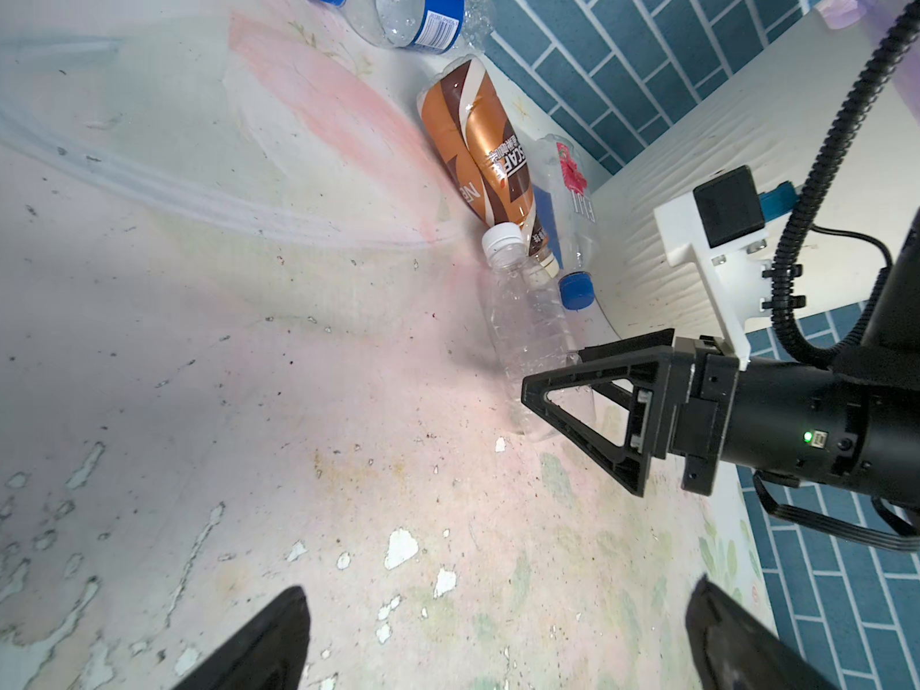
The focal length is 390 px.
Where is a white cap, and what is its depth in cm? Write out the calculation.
Pixel: (505, 233)
Edge pixels: (482, 246), (521, 230)
Apparent span = sqrt((521 - 482)^2 + (246 - 230)^2) = 42 px
Real span: about 3.2 cm
Distance = focal length * real span / apparent span = 390 * 3.2 / 42 = 29.7 cm
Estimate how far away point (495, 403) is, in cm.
29.7
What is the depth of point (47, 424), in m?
0.140
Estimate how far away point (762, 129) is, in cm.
31.9
